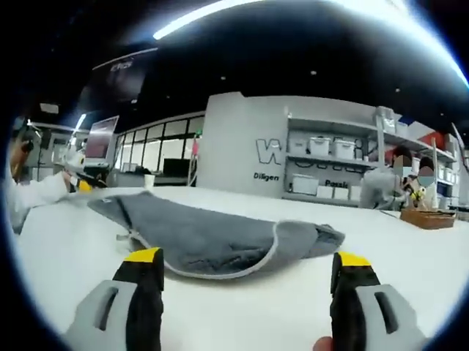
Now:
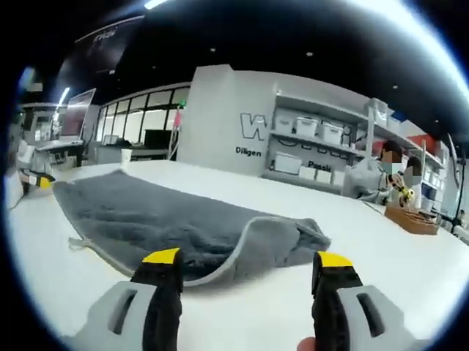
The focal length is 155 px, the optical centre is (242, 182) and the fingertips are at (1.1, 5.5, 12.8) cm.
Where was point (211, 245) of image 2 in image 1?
[247, 244]
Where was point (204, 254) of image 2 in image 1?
[245, 251]
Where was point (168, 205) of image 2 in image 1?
[197, 219]
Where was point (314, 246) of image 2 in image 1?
[330, 240]
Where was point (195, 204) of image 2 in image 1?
[221, 217]
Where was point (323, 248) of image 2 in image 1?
[338, 241]
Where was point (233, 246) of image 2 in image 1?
[268, 243]
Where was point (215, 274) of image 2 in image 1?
[255, 267]
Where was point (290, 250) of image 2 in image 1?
[308, 246]
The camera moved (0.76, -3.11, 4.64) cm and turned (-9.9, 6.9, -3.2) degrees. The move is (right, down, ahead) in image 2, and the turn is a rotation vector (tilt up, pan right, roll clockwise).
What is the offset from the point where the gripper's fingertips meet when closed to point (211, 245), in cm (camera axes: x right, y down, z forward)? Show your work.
Same point in image 1: (247, 244)
Lens distortion: small
With the camera's turn undone = (247, 244) rotated by (9.9, -6.9, 3.2) degrees = (226, 215)
Parallax in y = 215 - 245 = -30 px
Pixels from centre = 215 - 182 = 33 px
Depth = (focal length * move down - pixels from centre * move ahead) / parallax = (155 * (-3.11) - 33 * 4.64) / (-30) = (-482.05 - 153.12) / (-30) = -635.17 / (-30) = 21.2 cm
Right of the camera ≈ -4.6 cm
Down from the camera ≈ 9.3 cm
From the fingertips = (right, down, depth) - fingertips = (-4.6, 9.3, 21.2) - (1.1, 5.5, 12.8) = (-5.7, 3.8, 8.4) cm
Between the fingers? no
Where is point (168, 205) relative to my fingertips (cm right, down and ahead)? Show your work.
Same point in image 1: (197, 219)
Lens distortion: small
With the camera's turn undone = (197, 219) rotated by (9.9, -6.9, 3.2) degrees = (176, 189)
Parallax in y = 189 - 205 = -16 px
Pixels from centre = 189 - 182 = 7 px
Depth = (focal length * move down - pixels from centre * move ahead) / parallax = (155 * (-3.11) - 7 * 4.64) / (-16) = (-482.05 - 32.48) / (-16) = -514.53 / (-16) = 32.2 cm
Right of the camera ≈ -17.0 cm
Down from the camera ≈ 5.3 cm
From the fingertips = (right, down, depth) - fingertips = (-17.0, 5.3, 32.2) - (1.1, 5.5, 12.8) = (-18.1, -0.2, 19.4) cm
Between the fingers? no
